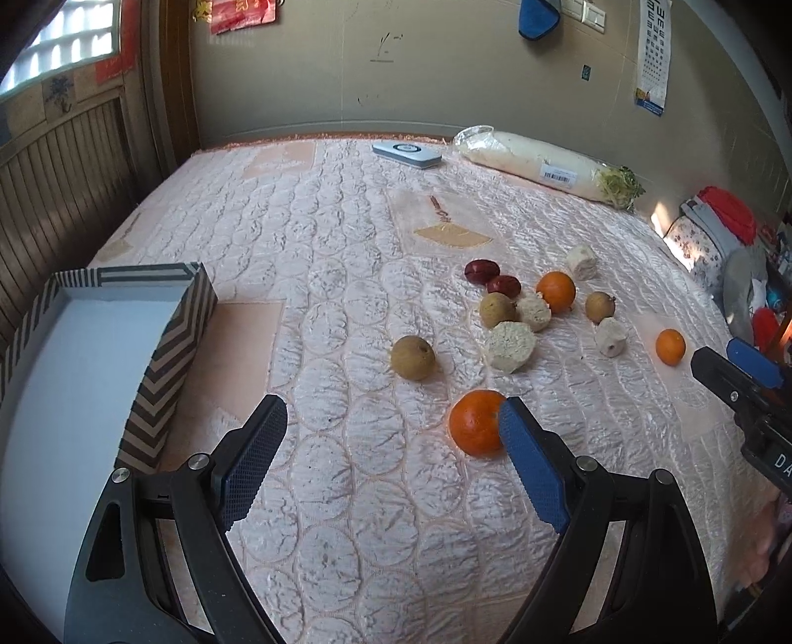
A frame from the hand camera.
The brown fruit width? 0.026 m
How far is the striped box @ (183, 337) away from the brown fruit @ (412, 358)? 0.136 m
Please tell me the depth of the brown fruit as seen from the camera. 0.159 m
